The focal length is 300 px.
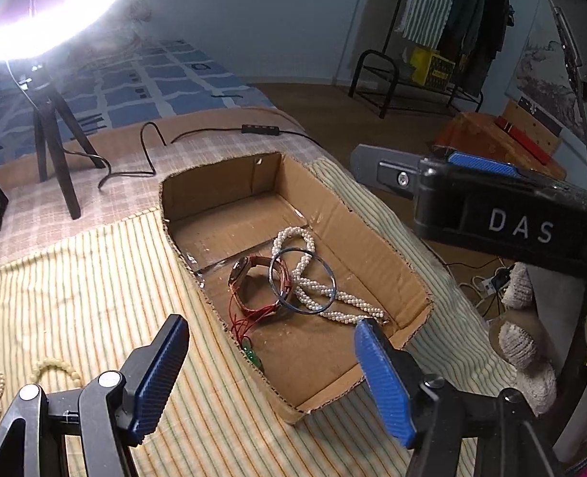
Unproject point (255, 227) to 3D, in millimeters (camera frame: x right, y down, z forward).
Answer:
(-44, -12, 342)

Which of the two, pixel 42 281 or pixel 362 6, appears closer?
pixel 42 281

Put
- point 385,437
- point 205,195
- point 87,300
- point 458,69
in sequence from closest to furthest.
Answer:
1. point 385,437
2. point 87,300
3. point 205,195
4. point 458,69

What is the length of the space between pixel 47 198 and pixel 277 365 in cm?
38.1

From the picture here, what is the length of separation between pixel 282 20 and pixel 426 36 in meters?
0.970

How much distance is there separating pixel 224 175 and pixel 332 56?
1.941m

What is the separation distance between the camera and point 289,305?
261mm

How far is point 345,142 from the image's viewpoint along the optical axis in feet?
4.374

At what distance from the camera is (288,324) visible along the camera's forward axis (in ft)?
0.878

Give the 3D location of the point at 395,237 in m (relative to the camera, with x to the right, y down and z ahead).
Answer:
(0.140, -0.002, 0.391)

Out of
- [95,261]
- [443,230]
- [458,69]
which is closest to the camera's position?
[443,230]

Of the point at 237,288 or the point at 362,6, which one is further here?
the point at 362,6

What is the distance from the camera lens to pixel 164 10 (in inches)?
41.77

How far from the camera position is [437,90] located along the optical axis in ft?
6.136

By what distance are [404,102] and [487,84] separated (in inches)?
53.41

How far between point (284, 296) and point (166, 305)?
11.2 centimetres

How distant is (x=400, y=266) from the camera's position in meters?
0.280

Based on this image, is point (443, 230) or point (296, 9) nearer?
point (443, 230)

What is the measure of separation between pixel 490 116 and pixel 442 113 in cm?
81.1

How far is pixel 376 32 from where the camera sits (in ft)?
5.819

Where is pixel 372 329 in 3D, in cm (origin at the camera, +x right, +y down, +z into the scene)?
(3.1, 3.4, 10.7)

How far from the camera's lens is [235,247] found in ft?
1.040

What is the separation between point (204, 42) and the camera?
52.34 inches
